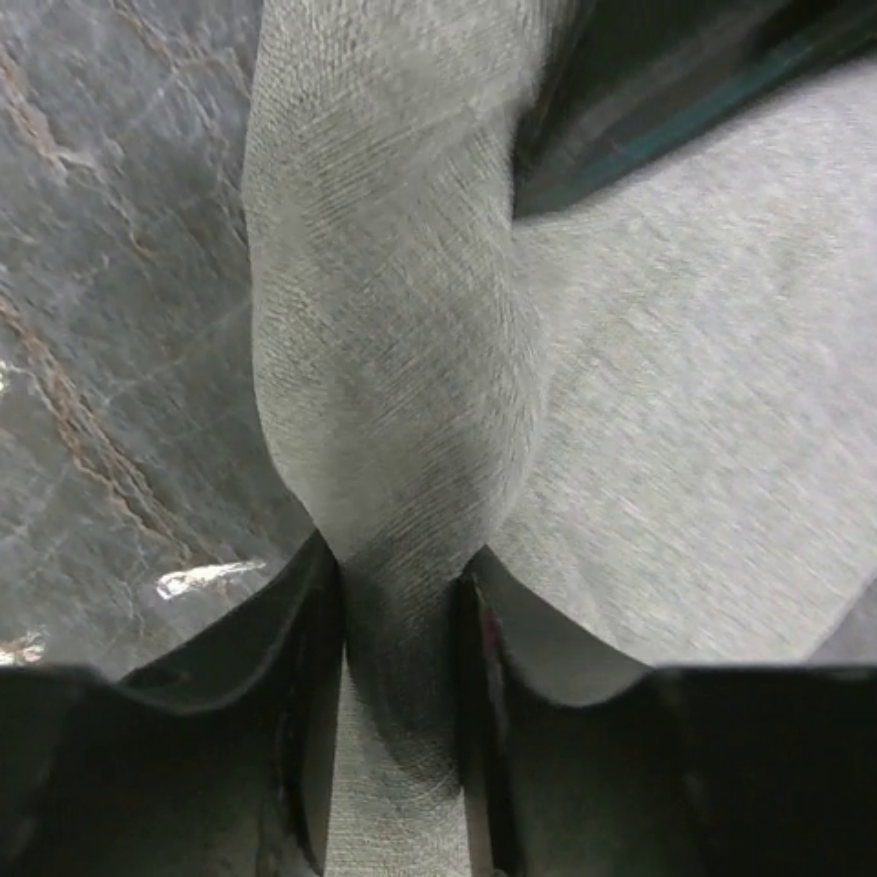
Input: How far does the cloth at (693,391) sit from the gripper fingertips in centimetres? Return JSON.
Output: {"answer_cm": 8.6}
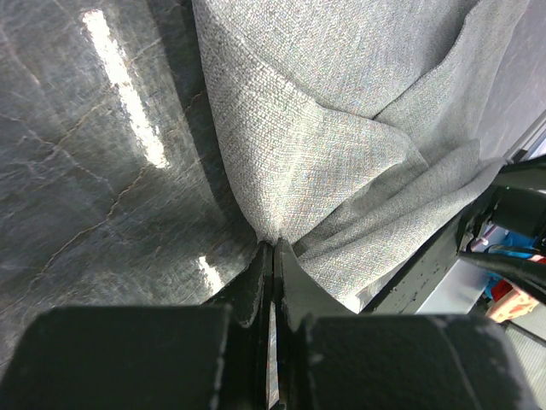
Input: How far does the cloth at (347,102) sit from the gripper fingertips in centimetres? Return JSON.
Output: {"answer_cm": 7.3}
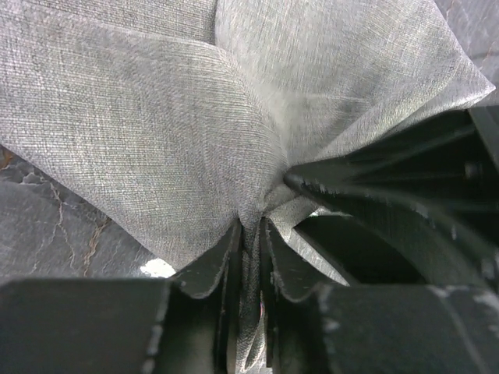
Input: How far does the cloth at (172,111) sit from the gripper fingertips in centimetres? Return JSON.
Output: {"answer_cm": 6.5}
